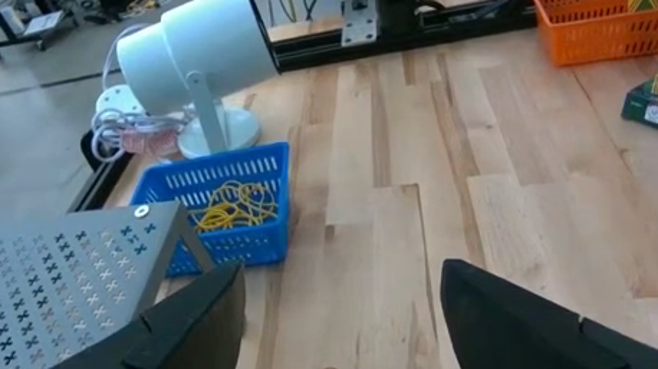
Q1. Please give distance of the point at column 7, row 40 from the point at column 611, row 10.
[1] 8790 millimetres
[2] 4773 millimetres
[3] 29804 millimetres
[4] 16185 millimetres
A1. [2]

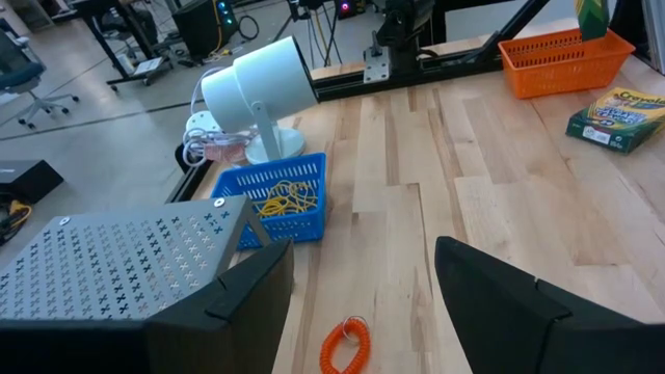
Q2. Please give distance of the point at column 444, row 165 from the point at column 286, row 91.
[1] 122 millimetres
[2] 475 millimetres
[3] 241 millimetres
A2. [3]

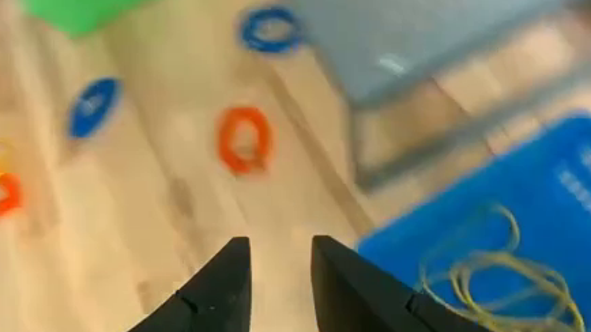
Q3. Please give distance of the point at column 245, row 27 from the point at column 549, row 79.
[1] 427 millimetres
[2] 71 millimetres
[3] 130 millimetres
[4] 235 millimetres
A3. [4]

